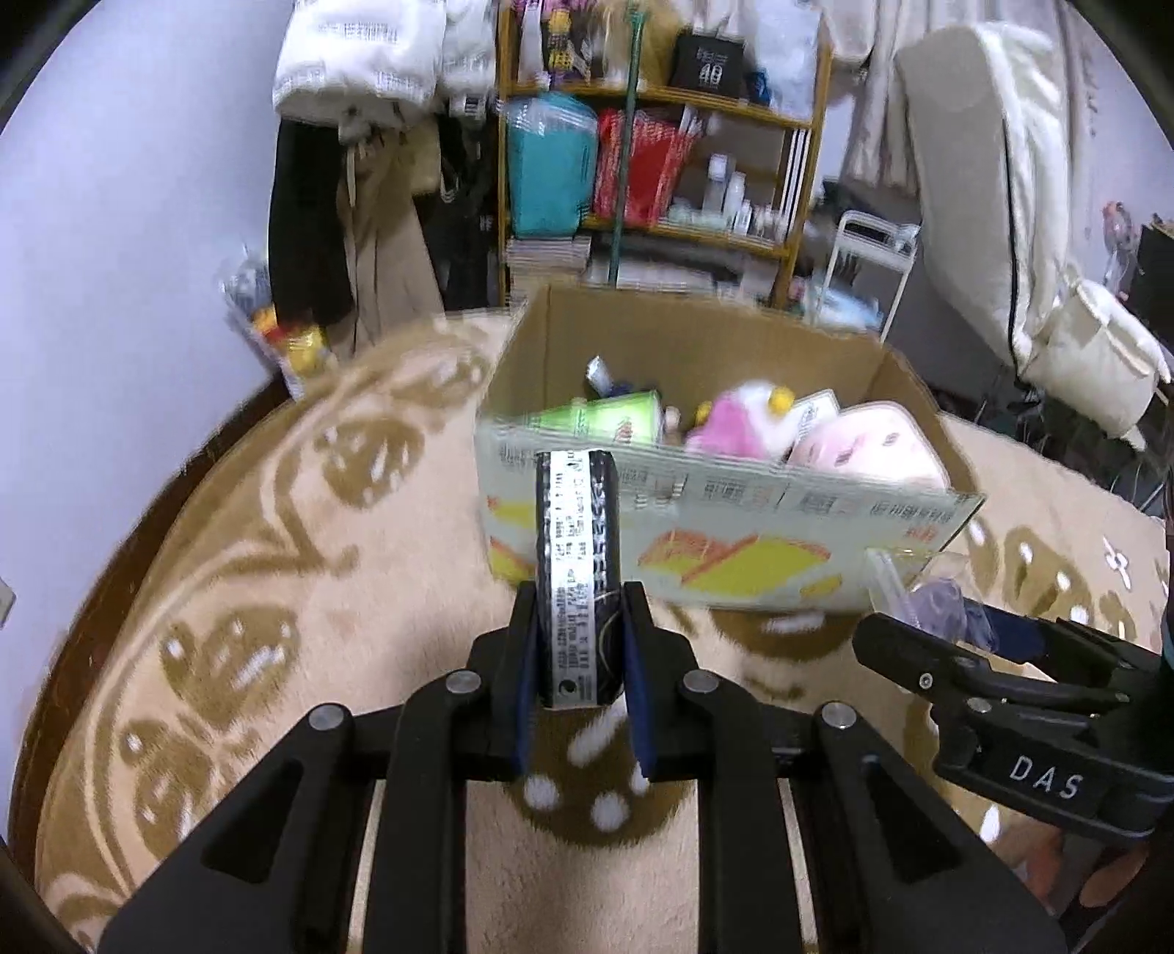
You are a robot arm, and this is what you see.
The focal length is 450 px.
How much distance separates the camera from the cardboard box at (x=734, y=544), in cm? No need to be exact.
19 centimeters

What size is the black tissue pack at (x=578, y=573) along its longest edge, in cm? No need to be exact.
6 centimeters

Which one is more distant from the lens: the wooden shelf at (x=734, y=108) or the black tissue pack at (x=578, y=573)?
the wooden shelf

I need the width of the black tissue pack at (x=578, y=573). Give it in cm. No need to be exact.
2 centimeters

